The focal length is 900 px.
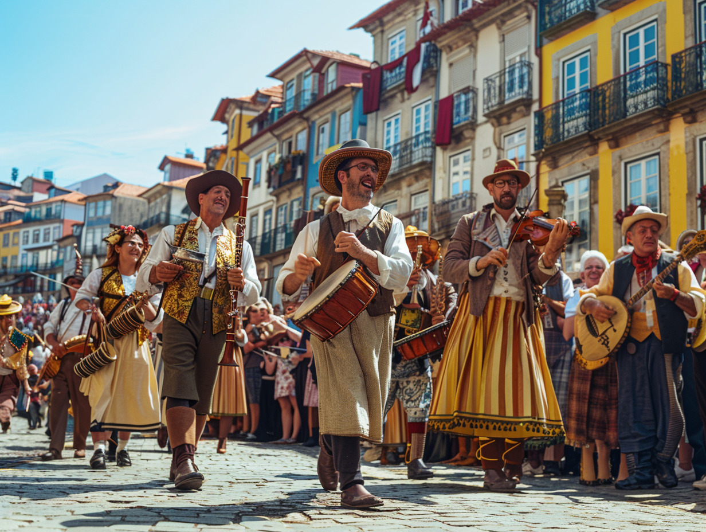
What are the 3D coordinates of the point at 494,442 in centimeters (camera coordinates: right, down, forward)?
(105, 130, 664)

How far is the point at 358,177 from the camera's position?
585 centimetres

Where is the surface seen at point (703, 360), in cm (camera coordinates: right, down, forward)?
(281, 76, 722)

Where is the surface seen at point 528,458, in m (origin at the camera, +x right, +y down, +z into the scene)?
(1.74, 1.91, 8.93)

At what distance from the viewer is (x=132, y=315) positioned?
7879 mm

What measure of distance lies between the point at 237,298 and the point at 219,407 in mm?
4599

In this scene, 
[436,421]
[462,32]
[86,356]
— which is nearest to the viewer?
[436,421]

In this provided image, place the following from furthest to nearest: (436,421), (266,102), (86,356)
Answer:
(266,102)
(86,356)
(436,421)

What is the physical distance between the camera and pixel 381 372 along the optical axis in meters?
5.68

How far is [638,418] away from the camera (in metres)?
7.43

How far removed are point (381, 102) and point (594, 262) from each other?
2791 centimetres

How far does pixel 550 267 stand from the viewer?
668 cm

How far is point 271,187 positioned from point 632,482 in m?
39.8

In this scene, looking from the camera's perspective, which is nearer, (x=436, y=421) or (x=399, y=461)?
(x=436, y=421)

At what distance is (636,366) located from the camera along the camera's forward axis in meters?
7.62

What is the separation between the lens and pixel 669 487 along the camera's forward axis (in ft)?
23.7

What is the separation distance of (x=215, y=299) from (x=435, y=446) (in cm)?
441

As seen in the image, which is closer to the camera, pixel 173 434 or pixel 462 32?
pixel 173 434

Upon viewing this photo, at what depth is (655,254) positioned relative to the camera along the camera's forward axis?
7.63 meters

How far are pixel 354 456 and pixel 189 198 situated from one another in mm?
2671

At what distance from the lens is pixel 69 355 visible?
996 centimetres

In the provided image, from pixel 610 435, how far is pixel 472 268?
2.21 metres

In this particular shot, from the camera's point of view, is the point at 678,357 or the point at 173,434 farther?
the point at 678,357
